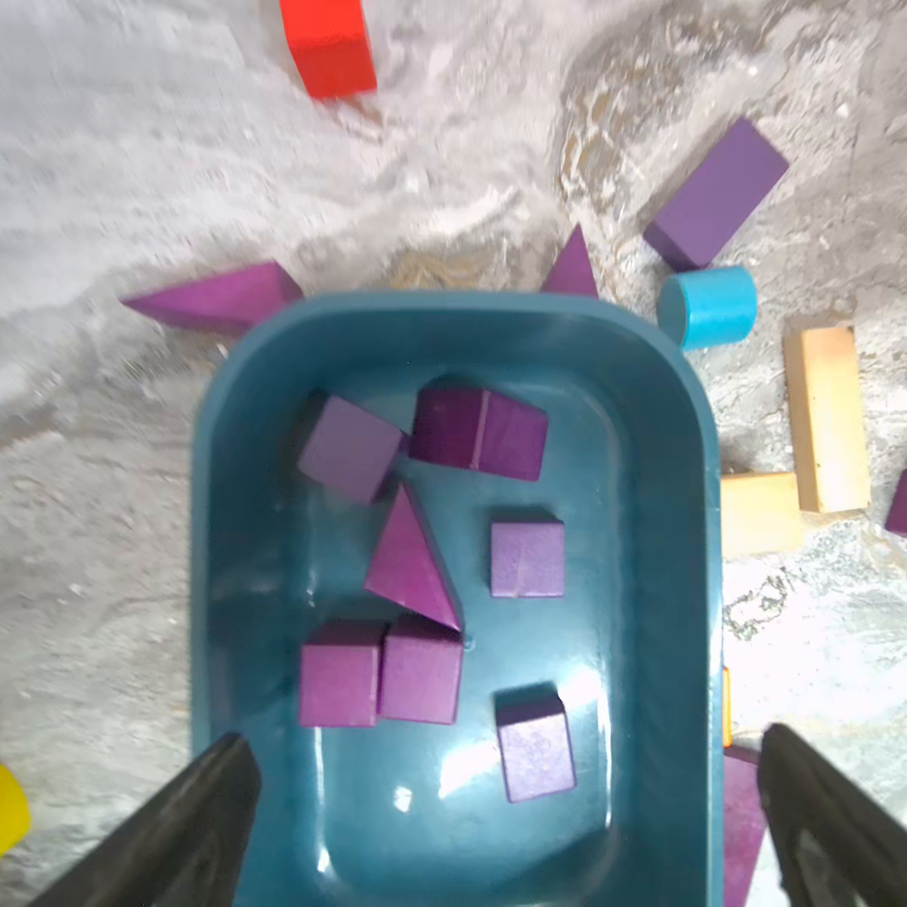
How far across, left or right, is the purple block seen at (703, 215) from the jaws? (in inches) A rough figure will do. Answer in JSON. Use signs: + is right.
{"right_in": 3}
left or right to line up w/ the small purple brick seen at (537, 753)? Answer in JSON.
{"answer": "right"}
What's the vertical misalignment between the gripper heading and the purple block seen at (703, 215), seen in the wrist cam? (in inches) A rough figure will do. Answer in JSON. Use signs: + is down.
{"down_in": -3}
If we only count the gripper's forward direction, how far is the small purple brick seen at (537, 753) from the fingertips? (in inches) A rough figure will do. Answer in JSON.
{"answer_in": 3}
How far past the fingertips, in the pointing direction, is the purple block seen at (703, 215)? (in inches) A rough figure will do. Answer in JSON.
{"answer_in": 7}
